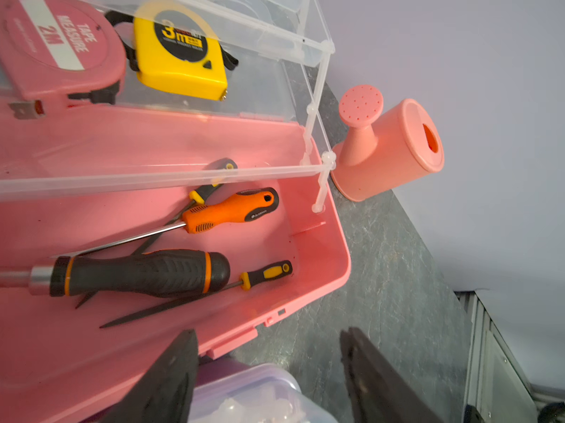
pixel (106, 56) depth estimate:
5 inches
pixel (106, 56) / pixel (544, 40) distance:
19 inches
pixel (542, 259) camera depth:
17 inches
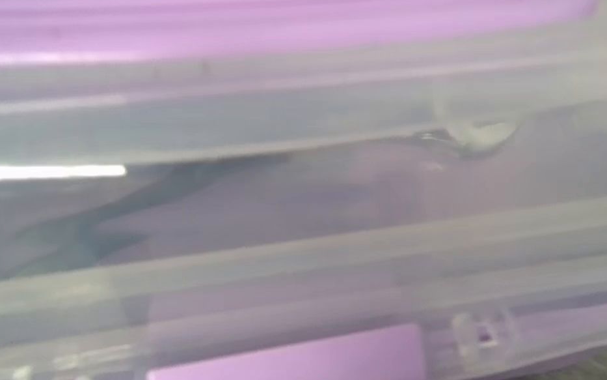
pixel (268, 64) depth estimate:
3 inches
pixel (133, 81) camera depth:
3 inches
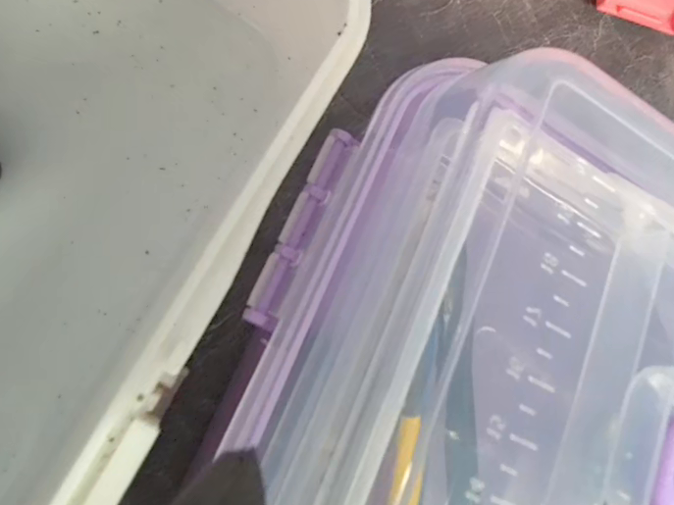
pixel (50, 271) depth estimate:
9 inches
pixel (6, 74) camera depth:
9 inches
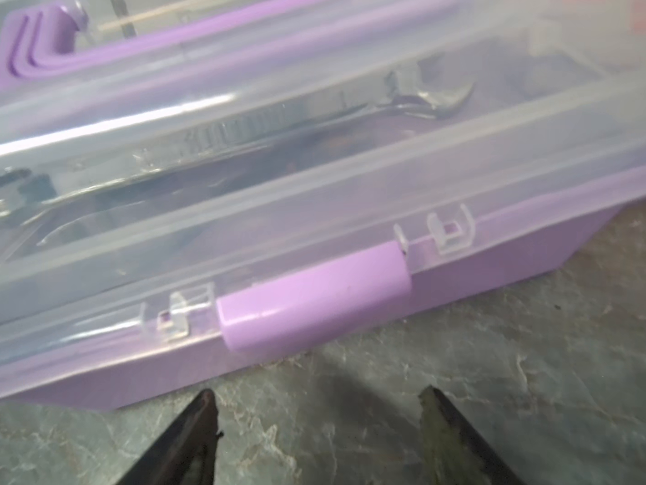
pixel (297, 313) depth estimate:
3 inches
pixel (537, 431) camera depth:
5 inches
